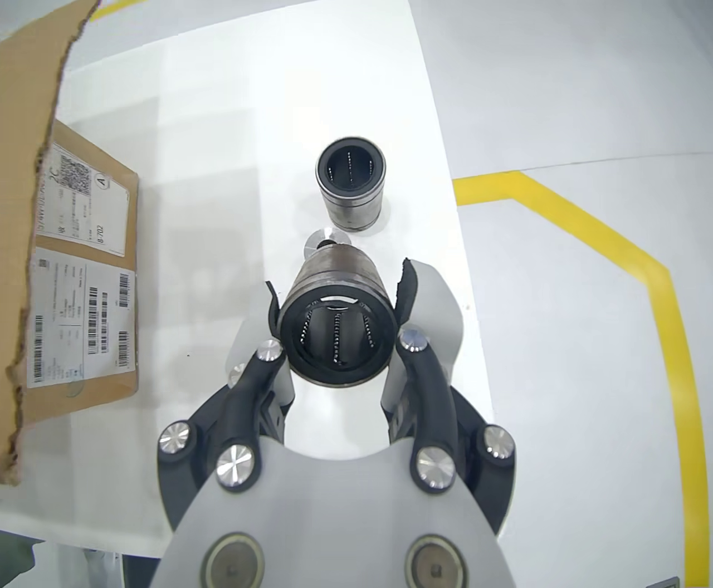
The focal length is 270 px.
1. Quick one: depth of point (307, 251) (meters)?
About 0.204 meters
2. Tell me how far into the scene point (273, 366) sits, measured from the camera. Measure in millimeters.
About 87 millimeters
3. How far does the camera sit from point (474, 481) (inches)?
About 2.5 inches
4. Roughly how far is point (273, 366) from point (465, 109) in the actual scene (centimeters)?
About 115.0 centimeters
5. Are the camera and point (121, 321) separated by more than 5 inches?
Yes
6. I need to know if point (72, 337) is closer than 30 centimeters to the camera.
Yes
